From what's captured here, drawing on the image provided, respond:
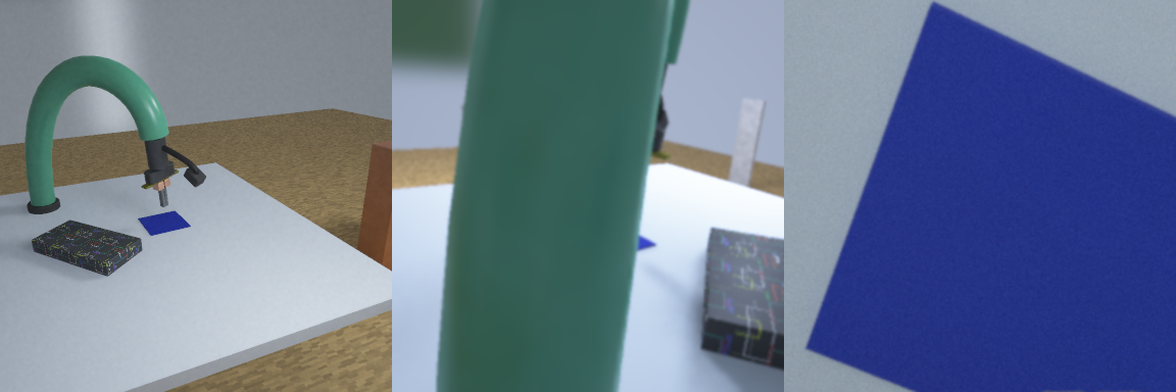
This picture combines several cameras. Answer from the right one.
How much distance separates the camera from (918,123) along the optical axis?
0.167 metres

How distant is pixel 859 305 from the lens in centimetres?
19.9

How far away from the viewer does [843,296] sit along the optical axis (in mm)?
198

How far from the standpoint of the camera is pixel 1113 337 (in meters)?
0.189

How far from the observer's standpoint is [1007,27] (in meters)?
0.155

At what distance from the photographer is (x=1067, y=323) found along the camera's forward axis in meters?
0.190

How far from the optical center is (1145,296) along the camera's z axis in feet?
0.592

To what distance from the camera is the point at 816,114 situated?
17.4 cm

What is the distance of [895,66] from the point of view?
0.164 m
